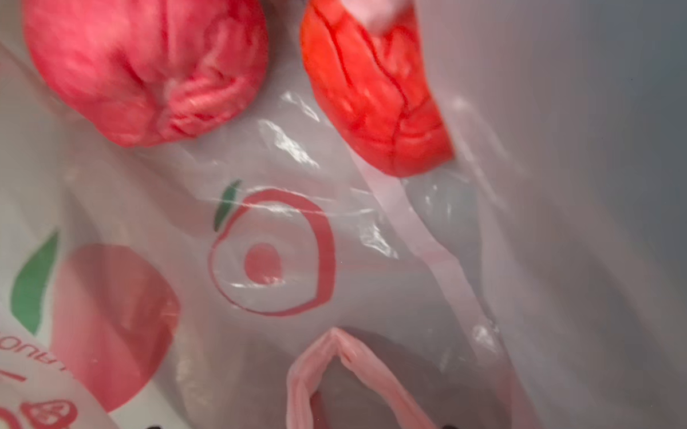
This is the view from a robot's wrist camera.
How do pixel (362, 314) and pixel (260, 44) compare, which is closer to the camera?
Pixel (260, 44).
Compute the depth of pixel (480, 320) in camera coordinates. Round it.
14 cm.
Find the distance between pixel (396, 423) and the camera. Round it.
14 cm.
